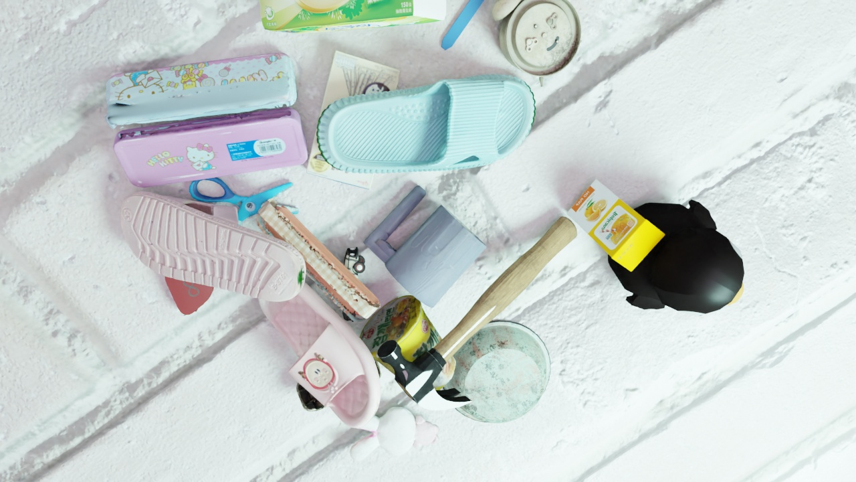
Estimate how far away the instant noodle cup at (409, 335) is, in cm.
79.9
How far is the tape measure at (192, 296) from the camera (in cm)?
77.7
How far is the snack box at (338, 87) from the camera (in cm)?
74.5
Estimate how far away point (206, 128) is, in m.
0.679
